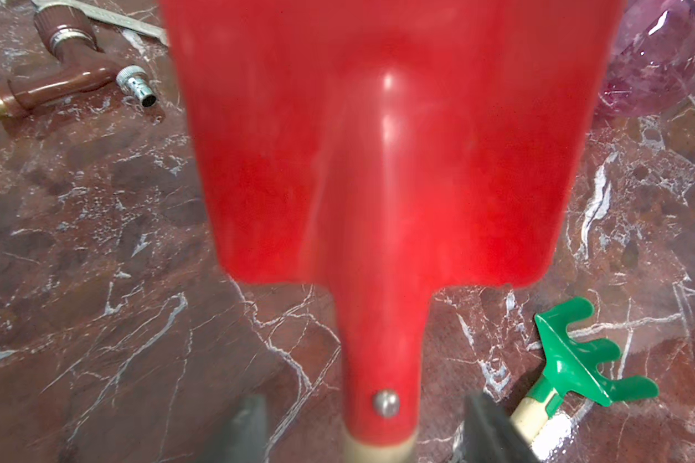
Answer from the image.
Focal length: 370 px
The silver metal wrench near 101,14 lies to the gripper's left.
To center the red plastic spade blade near 378,97 on the tool axis, the gripper moves zero centimetres right and seven centimetres up.
In the end effector's frame, the silver metal wrench near 101,14's up/down displacement from the approach line is seven centimetres up.
The fingertips would draw level with the silver metal wrench near 101,14 after a forward move of thirty-two centimetres.
